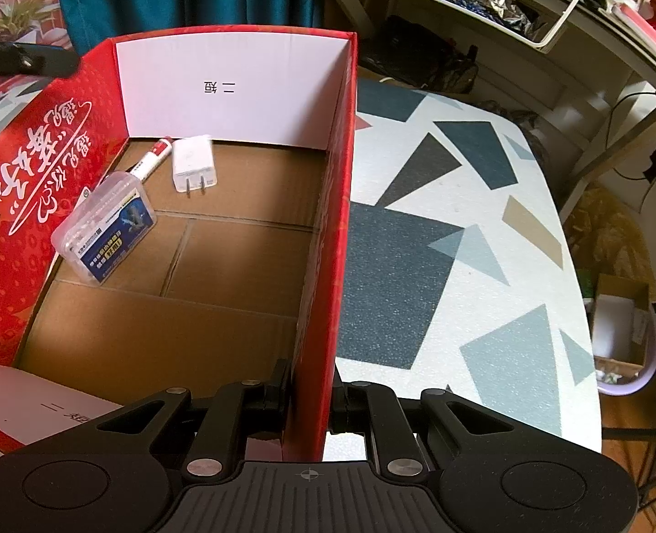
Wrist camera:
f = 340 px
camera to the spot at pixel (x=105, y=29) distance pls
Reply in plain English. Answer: Roughly 374 mm.
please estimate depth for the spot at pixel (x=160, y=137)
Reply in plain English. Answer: Around 252 mm.
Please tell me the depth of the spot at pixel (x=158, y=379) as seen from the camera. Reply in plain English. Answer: I'd say 163 mm.
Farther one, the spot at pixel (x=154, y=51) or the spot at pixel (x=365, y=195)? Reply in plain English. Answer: The spot at pixel (x=365, y=195) is the farther one.
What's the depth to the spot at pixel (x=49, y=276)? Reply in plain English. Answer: I'd say 188 mm.
